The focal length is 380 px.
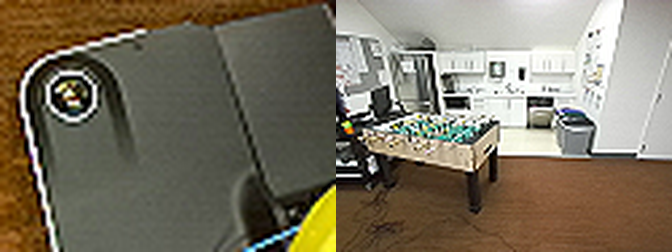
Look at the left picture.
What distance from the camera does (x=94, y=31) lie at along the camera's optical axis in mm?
748

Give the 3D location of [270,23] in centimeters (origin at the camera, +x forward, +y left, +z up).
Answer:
(51.5, -14.0, 14.0)

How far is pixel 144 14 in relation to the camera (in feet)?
2.432

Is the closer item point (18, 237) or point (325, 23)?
point (325, 23)

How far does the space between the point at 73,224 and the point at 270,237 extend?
0.207m

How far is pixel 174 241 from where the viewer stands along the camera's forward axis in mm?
396

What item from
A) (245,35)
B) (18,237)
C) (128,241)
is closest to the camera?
(128,241)

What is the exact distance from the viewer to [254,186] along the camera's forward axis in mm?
407

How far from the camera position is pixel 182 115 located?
0.434 m

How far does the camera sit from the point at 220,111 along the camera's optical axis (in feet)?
1.424

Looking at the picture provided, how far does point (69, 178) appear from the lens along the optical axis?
0.417m

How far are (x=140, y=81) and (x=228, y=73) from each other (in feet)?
0.337

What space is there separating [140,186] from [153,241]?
0.059 meters

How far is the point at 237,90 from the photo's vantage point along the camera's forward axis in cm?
48.6

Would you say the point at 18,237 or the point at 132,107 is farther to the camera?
the point at 18,237

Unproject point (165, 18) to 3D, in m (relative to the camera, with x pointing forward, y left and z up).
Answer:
(0.745, 0.002, 0.203)

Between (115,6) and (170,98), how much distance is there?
36.8cm

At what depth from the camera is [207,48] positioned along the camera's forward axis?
17.93 inches

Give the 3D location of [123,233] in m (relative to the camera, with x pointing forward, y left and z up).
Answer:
(0.401, 0.046, -0.113)

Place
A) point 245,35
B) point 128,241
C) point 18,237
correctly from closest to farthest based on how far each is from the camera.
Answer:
point 128,241
point 245,35
point 18,237

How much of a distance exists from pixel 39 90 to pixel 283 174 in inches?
11.57

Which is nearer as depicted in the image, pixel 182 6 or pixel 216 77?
pixel 216 77

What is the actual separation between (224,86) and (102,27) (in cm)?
38.3
